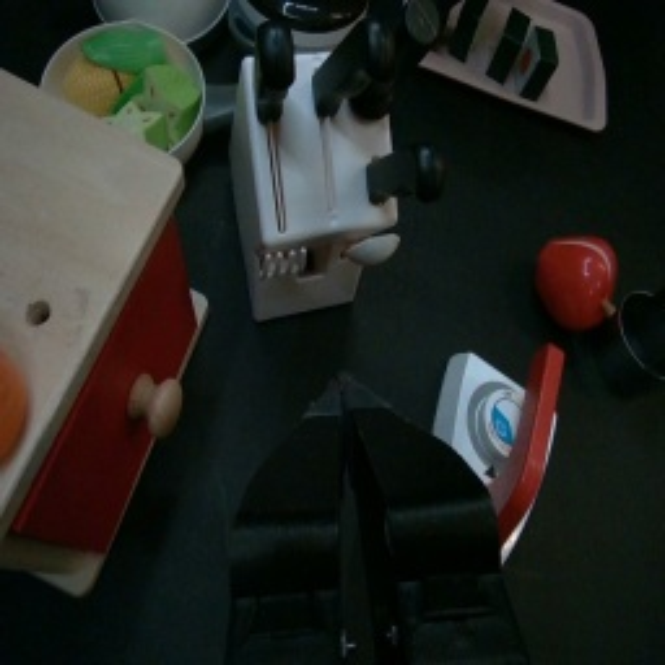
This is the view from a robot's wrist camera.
Prompt: Looking at this photo, what's the depth of the surface at (84, 336)? Answer in a sentence.
Response: Measured from the camera, the surface at (84, 336) is 6 inches away.

Prompt: Give me the depth of the surface at (157, 541). Answer in a sentence.
Response: The distance between the lens and the surface at (157, 541) is 10 inches.

Prompt: Give me the depth of the surface at (559, 520). Answer in a sentence.
Response: Relative to the camera, the surface at (559, 520) sits at a depth of 11 inches.

Prompt: How much further from the lens than the surface at (84, 141) is the surface at (510, 577)? Answer in a sentence.
Response: How much farther the surface at (510, 577) is than the surface at (84, 141) from the camera: 4 inches.

Prompt: At what distance from the camera does the surface at (211, 380) appear? Answer in a sentence.
Response: Along the camera's viewing axis, the surface at (211, 380) is 11 inches out.

Prompt: Estimate how far the surface at (510, 577) lies from the surface at (211, 380) in the physical scene. Answer in a sentence.
Response: The real-world distance between the surface at (211, 380) and the surface at (510, 577) is approximately 9 inches.

Prompt: Distance of the surface at (346, 159) from the lens? Answer in a sentence.
Response: Measured from the camera, the surface at (346, 159) is 8 inches away.

Prompt: What is the direct line distance between the surface at (84, 336) and the surface at (559, 520)? Answer in a sentence.
Response: The real-world distance between the surface at (84, 336) and the surface at (559, 520) is approximately 12 inches.

